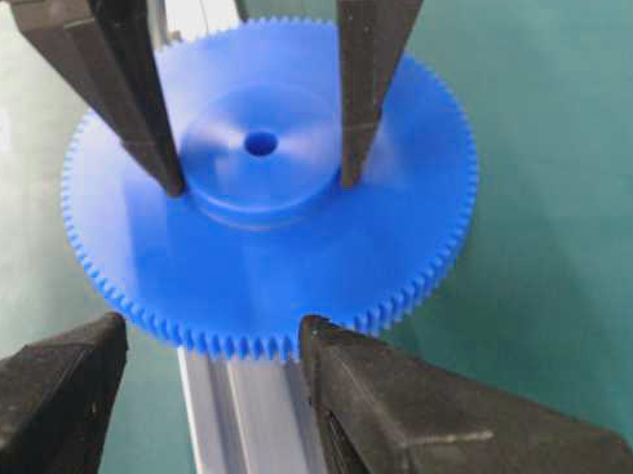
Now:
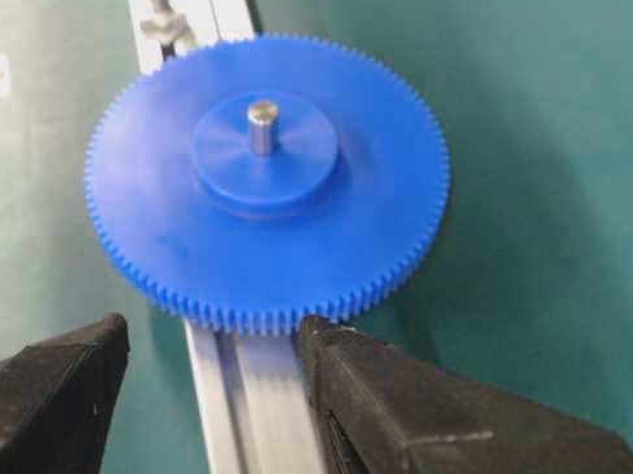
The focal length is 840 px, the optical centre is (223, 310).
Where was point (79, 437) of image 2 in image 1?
on the gripper
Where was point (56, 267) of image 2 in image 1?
[53, 331]
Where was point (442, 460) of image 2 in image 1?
on the gripper
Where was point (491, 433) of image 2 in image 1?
on the gripper
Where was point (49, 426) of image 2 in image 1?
on the gripper
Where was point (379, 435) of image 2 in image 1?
on the gripper
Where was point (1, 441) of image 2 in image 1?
on the gripper
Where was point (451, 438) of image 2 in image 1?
on the gripper
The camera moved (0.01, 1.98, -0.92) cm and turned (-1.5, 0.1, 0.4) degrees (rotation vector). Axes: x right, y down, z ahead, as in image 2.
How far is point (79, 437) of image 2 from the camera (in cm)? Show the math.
Match in image 1: it moves with the camera, so can't triangulate
Estimated depth ≈ 12.5 cm
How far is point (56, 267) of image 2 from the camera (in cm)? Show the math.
Match in image 1: (53, 331)
Lens distortion: small
Without the rotation = (53, 331) rotated by (1.5, -0.1, -0.4) degrees = (52, 310)
Shift in y = 310 - 267 = 43 px
Pixels from centre = 310 - 310 = 0 px
Depth = (focal length * move down - pixels from centre * move ahead) / shift = (840 * 1.98 - 0 * (-0.92)) / 43 = (1663.2 - 0) / 43 = 1663.2 / 43 = 38.7 cm
